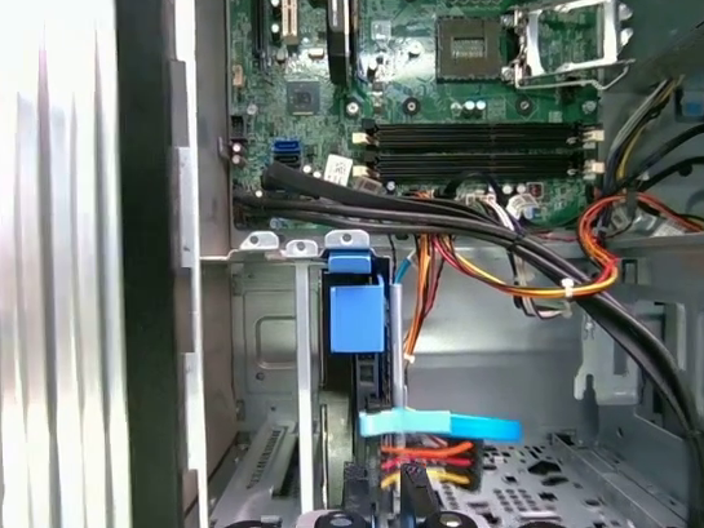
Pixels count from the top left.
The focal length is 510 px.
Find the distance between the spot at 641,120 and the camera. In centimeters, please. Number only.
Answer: 33.0
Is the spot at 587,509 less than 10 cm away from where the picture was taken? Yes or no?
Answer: no
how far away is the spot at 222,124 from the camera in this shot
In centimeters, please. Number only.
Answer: 32.9
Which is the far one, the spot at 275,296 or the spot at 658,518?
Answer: spot at 275,296
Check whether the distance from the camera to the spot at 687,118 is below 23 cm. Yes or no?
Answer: no
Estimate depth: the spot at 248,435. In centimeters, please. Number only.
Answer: 34.6
